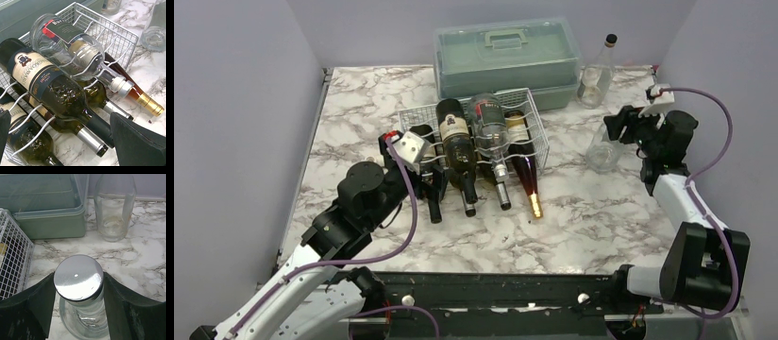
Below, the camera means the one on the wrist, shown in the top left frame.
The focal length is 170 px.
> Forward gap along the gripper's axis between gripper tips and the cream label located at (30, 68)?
15.3 centimeters
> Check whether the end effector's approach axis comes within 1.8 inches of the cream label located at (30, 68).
no
